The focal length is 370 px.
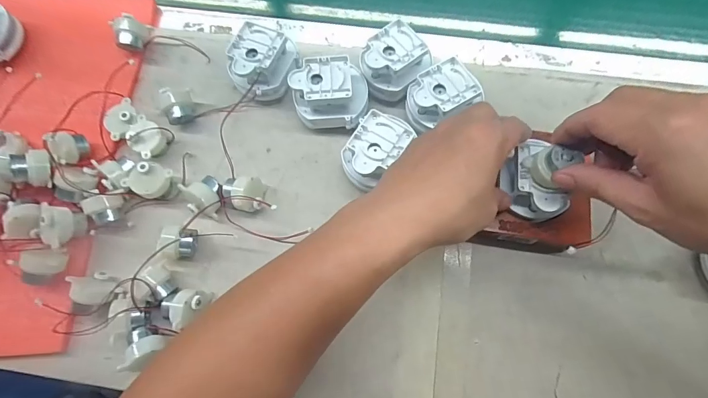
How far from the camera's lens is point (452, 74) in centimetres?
33.2

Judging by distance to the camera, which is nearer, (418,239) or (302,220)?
(418,239)

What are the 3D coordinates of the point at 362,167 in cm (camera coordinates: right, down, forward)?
(0.7, -2.6, 30.9)

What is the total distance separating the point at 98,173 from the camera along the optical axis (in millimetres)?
340

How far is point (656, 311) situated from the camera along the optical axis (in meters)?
0.31

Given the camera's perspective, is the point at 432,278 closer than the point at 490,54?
Yes

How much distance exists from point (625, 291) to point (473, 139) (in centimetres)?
21.5

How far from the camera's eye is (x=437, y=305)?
1.065 ft

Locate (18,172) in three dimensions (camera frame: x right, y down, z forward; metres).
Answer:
(-0.279, -0.022, 0.311)

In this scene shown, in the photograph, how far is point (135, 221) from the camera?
0.35 metres

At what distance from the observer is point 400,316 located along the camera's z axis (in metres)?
0.32

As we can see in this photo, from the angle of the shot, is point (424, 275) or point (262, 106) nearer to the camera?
point (424, 275)

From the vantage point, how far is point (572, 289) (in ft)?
1.06

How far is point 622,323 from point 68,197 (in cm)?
48.8

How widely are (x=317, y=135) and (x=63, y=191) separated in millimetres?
231

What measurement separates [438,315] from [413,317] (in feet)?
0.07

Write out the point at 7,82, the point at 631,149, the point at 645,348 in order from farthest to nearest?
the point at 7,82, the point at 645,348, the point at 631,149

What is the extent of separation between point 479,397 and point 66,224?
0.37m

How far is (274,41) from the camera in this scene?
13.79 inches

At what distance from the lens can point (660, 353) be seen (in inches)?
11.82

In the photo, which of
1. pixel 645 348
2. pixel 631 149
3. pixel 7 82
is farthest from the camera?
pixel 7 82

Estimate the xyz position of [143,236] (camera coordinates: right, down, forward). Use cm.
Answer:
(-20.0, 3.6, 35.5)

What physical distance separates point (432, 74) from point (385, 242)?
0.614ft
